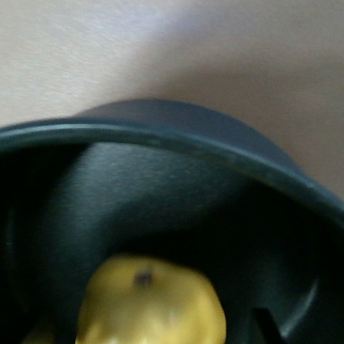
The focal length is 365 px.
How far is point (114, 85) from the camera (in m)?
0.15
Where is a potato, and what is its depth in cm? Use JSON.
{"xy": [153, 330], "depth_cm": 13.2}
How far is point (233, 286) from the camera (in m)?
0.17
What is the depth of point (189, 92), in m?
0.15
